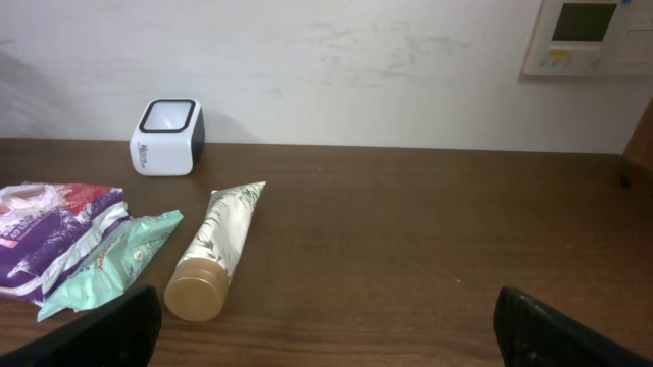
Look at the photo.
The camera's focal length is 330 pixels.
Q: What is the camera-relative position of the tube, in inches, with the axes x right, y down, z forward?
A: -4.1, 3.5, 10.6
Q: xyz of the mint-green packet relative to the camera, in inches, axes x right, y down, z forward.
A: -7.2, 3.1, 11.0
